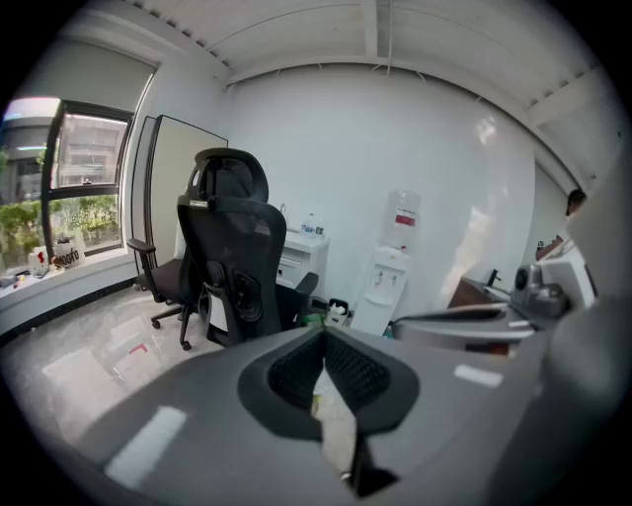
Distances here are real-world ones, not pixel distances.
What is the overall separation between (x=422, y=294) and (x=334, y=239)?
1.018m

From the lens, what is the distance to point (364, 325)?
1191 millimetres

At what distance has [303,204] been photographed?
4.251 feet

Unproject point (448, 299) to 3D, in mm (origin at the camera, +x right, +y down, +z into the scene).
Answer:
(1344, 475, 1219)

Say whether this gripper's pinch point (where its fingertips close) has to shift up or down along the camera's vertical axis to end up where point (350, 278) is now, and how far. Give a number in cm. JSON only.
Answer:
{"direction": "down", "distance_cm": 17.1}

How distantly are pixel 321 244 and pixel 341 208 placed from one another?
397 millimetres

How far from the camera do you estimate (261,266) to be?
457mm

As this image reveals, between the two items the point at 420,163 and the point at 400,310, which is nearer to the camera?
the point at 420,163

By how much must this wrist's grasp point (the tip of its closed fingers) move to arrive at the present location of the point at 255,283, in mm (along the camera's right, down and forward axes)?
(-229, 49, 384)

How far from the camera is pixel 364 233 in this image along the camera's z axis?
1.242 metres

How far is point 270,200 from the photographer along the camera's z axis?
1349 mm

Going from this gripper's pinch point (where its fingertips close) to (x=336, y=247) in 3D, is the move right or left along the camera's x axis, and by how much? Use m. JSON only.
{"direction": "right", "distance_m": 0.150}

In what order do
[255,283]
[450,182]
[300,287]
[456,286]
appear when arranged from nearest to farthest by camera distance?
1. [255,283]
2. [300,287]
3. [450,182]
4. [456,286]

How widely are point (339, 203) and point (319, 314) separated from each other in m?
0.974

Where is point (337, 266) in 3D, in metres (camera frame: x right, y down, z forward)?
(0.172, 0.114, 1.360)

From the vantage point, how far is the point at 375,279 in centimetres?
109.0

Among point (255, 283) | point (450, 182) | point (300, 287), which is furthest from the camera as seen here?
point (450, 182)

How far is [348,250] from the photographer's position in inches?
51.44

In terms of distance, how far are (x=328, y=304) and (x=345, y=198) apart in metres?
0.966

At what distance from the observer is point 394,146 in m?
1.017

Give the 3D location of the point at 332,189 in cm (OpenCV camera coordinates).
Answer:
(11.8, -55.6, 121.7)

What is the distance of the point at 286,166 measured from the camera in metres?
1.248

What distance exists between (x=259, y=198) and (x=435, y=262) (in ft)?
4.921

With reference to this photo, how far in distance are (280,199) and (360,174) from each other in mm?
746

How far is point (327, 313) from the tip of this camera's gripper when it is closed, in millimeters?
1205

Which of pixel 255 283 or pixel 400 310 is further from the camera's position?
pixel 400 310
